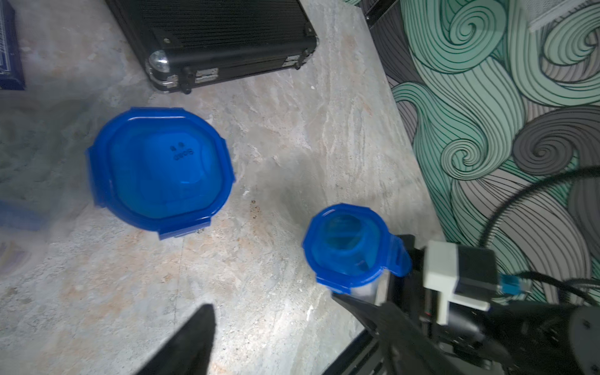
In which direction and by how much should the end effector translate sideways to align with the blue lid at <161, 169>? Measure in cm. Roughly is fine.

Left by 9 centimetres

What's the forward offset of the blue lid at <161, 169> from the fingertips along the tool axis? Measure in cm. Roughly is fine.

Around 7 centimetres

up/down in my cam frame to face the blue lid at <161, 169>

Up

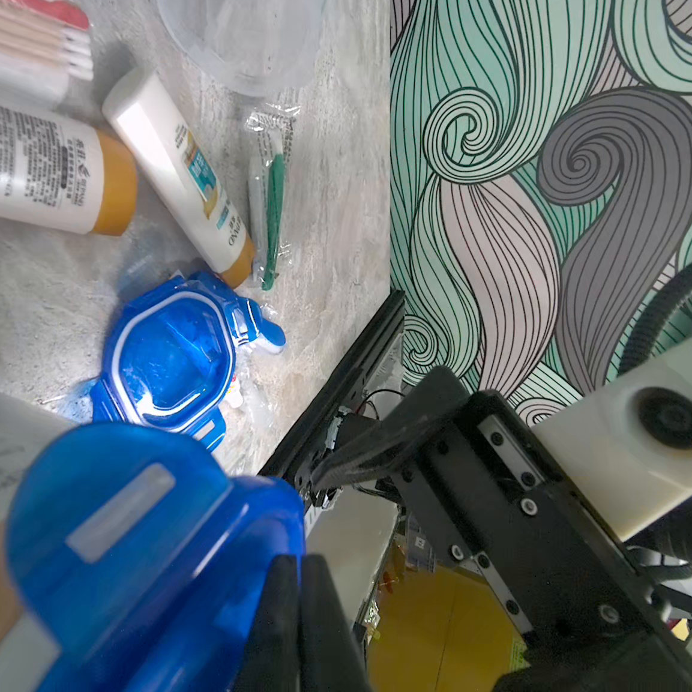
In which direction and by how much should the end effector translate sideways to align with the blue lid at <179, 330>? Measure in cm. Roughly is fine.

Left by 7 centimetres

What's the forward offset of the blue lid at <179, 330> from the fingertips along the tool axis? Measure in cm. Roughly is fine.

Around 15 centimetres

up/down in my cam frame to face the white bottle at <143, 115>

Up

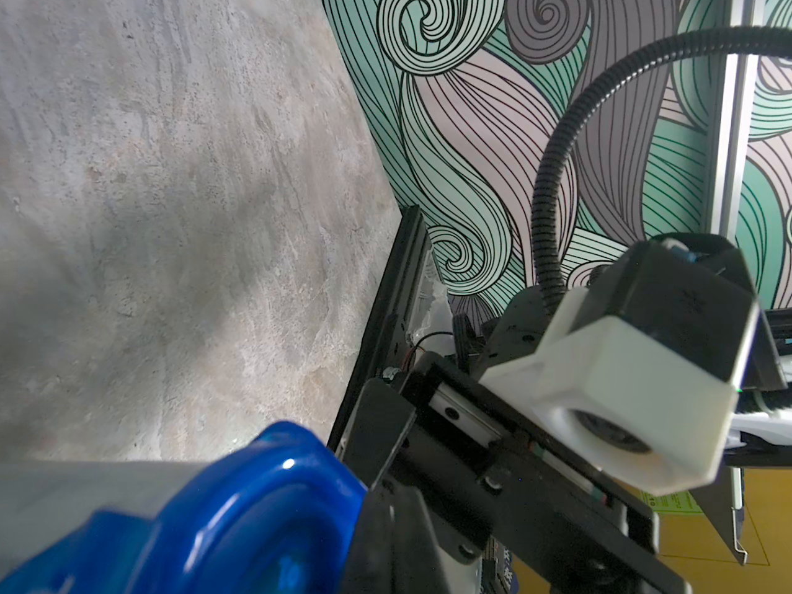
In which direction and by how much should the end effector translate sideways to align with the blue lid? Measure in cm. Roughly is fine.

Left by 3 centimetres

